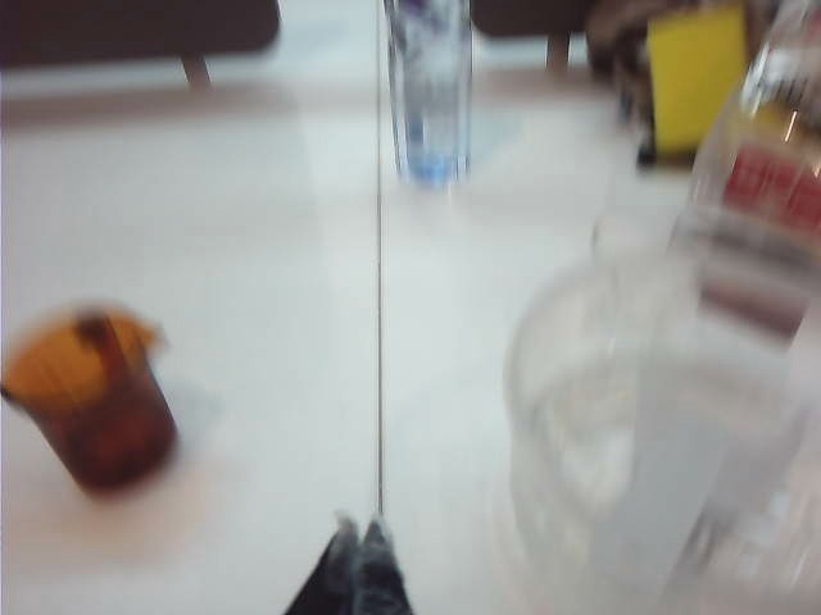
Question: What's the span of the small amber measuring cup along its longest direction?
Answer: About 8.1 centimetres

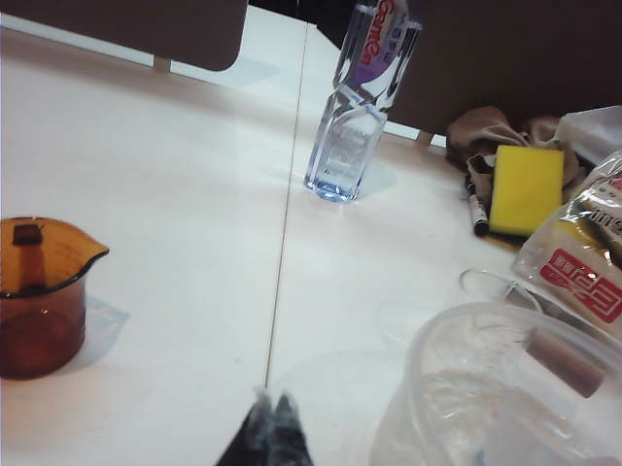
Question: What's the span of the yellow sponge along its longest direction?
Answer: About 10.0 centimetres

